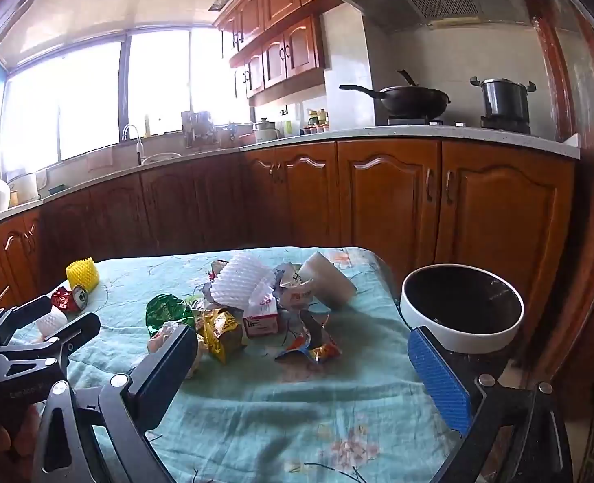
shallower of point (157,74) and point (405,447) ... point (405,447)
shallower of point (389,143) and point (185,272) ... point (185,272)
shallower of point (267,395) and point (452,320) ... point (267,395)
point (509,352) camera depth (millimetres) ... 209
point (405,447) / point (185,272) distance (millimetres) ... 508
spatial distance point (509,352) to point (157,74) (millimetres) ... 2401
